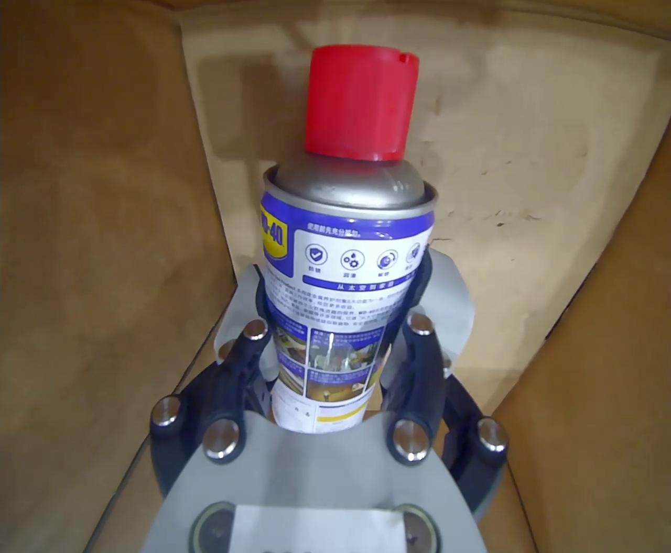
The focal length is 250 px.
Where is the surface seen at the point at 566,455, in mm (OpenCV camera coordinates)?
(156, 121, 142)

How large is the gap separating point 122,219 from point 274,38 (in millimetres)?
89

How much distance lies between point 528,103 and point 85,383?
0.190 metres

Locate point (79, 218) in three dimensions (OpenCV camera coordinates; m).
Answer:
(-0.069, -0.014, 0.067)

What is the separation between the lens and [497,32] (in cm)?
8.3

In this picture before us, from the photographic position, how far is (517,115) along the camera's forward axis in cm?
9.9

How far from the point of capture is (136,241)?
0.289 ft

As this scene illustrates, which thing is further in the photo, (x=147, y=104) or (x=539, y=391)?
(x=539, y=391)

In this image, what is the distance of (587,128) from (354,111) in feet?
0.369

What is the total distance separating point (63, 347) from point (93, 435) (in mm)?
33

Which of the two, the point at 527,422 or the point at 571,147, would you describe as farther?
the point at 527,422

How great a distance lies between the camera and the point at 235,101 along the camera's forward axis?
0.110m

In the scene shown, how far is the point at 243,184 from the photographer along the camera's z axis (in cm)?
13.3

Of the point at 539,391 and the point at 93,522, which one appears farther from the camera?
the point at 539,391

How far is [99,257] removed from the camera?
7.4cm

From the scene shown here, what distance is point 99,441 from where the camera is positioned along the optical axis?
0.248ft

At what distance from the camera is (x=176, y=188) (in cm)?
10.7

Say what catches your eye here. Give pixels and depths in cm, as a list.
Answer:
- can (345,253): 7.6 cm
